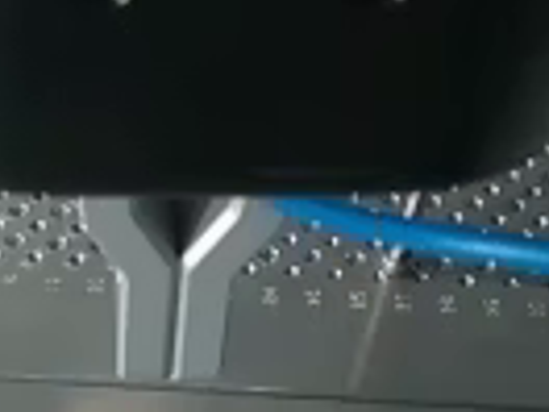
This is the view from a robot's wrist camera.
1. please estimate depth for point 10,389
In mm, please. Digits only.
525
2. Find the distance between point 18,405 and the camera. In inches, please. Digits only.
20.5
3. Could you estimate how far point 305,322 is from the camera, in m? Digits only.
0.574
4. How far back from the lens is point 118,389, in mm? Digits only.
533
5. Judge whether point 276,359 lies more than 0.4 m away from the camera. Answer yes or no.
Yes.
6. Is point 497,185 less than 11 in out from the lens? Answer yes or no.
No.
